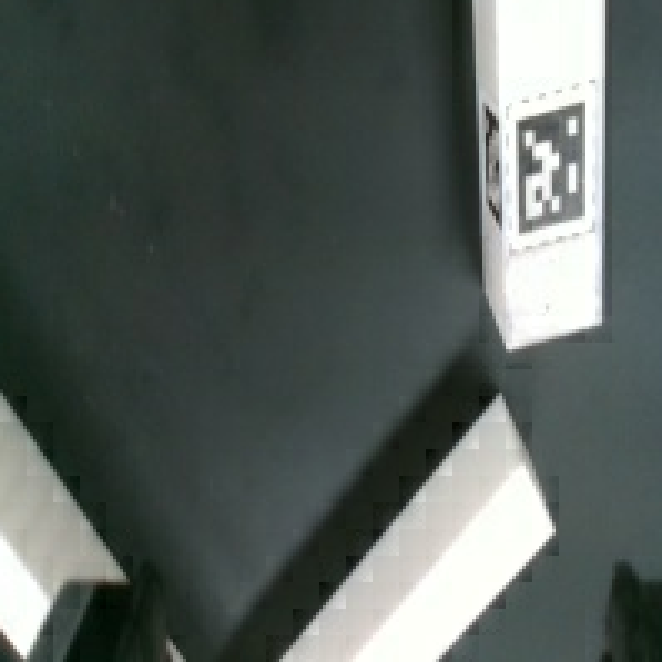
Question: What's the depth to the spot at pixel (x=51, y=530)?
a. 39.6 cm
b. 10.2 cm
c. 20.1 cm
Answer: c

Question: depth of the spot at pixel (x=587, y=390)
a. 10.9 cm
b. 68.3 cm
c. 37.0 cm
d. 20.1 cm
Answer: d

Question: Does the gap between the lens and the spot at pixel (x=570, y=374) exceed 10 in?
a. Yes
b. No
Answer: b

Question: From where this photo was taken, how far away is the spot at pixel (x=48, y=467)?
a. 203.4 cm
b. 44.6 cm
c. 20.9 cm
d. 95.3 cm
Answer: c

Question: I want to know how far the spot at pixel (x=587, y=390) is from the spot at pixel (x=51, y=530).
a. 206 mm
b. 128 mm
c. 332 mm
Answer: a

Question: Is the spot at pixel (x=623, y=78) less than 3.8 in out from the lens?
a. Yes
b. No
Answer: b

